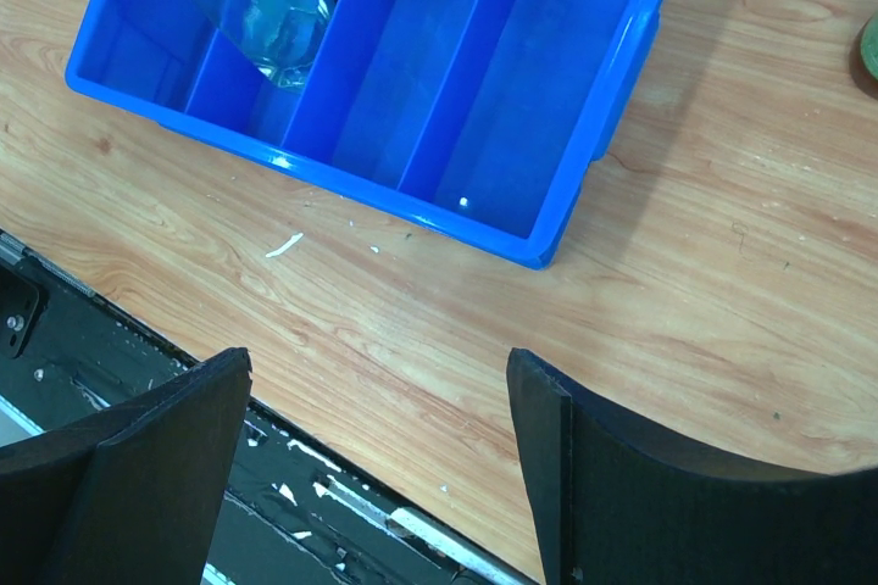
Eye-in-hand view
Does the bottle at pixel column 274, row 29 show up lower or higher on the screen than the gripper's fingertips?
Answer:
Higher
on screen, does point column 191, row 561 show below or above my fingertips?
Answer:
Below
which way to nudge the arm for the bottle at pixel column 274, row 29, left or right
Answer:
Left
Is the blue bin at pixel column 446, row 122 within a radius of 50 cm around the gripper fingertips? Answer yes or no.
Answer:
Yes
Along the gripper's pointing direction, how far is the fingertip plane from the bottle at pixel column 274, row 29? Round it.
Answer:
0.26 m
